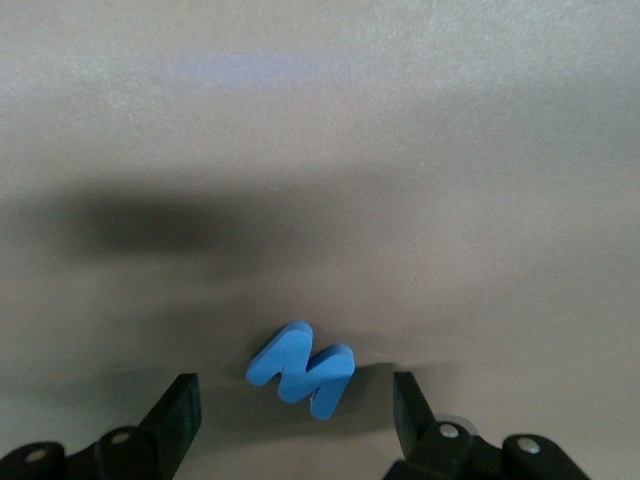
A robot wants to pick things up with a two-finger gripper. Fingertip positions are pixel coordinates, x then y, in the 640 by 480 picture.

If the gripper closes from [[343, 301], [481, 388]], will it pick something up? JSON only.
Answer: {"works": false, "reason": "misses"}

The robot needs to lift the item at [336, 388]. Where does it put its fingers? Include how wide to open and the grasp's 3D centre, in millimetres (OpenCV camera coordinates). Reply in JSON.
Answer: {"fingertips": [[212, 322], [387, 401]], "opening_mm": 77, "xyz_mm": [-8, 48, 152]}

